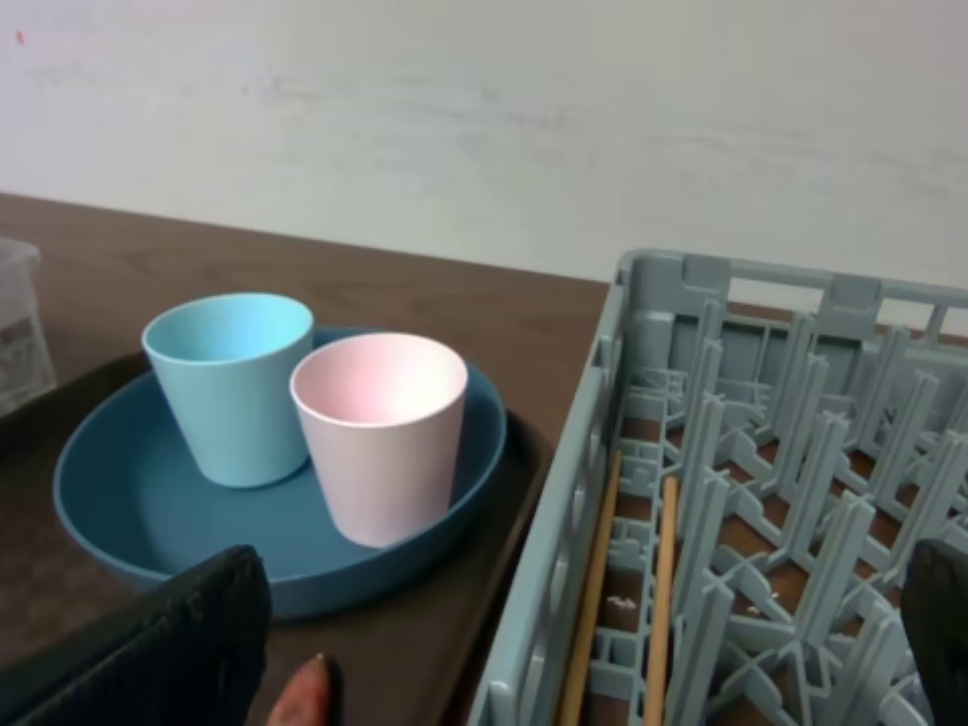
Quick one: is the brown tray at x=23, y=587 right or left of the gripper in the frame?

left

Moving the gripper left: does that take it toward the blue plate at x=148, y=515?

Yes.

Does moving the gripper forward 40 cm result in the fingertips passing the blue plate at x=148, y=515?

Yes.

